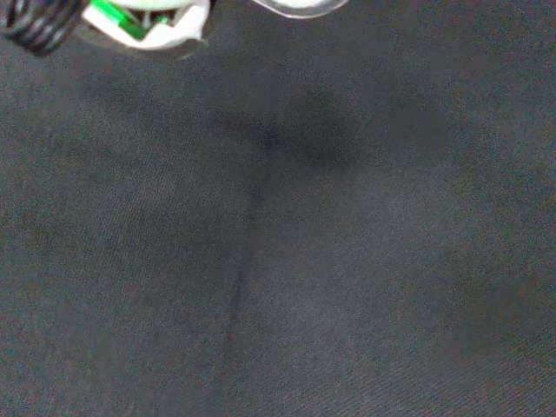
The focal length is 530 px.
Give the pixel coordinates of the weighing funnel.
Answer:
(301,6)

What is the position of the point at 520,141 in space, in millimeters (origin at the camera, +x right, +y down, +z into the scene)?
(84, -24, 186)

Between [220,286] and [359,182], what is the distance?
0.06 m

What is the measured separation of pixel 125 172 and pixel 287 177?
4.5 centimetres

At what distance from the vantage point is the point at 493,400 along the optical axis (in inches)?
5.36

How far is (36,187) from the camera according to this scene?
0.449 ft

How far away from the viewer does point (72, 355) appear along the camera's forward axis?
0.390 feet

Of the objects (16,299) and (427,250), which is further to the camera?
(427,250)

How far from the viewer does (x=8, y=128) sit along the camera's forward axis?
5.64 inches

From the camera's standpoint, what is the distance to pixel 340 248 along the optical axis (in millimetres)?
148

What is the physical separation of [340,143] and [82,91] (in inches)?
3.07

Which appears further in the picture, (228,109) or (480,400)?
(228,109)

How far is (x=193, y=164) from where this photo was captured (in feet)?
0.49

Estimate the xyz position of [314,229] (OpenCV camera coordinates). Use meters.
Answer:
(0.009, 0.006, 0.149)

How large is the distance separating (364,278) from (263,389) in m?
0.04

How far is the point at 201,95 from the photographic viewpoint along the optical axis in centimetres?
16.4

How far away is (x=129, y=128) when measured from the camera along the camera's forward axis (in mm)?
152
